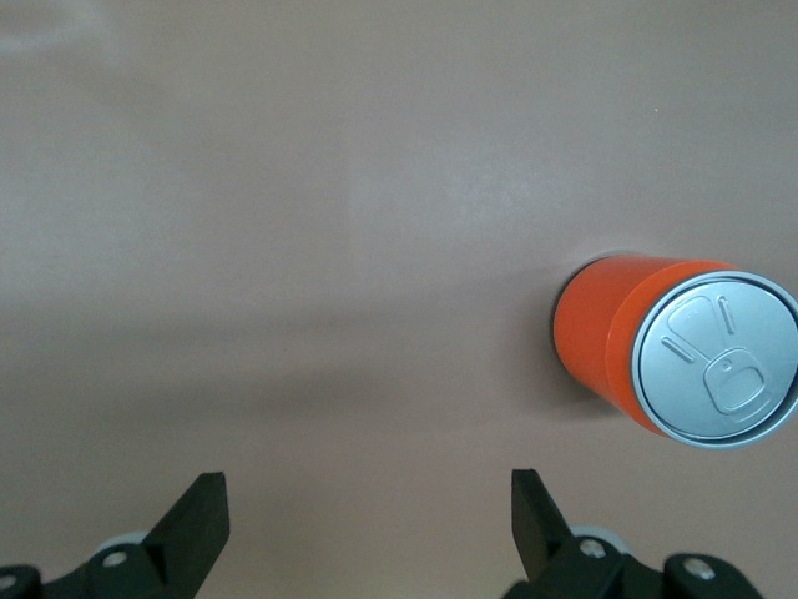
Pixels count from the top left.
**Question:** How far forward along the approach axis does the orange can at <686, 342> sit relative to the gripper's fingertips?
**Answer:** The orange can at <686, 342>: 26.6 centimeters.

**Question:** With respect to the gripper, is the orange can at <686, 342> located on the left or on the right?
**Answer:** Right, judging by the image.

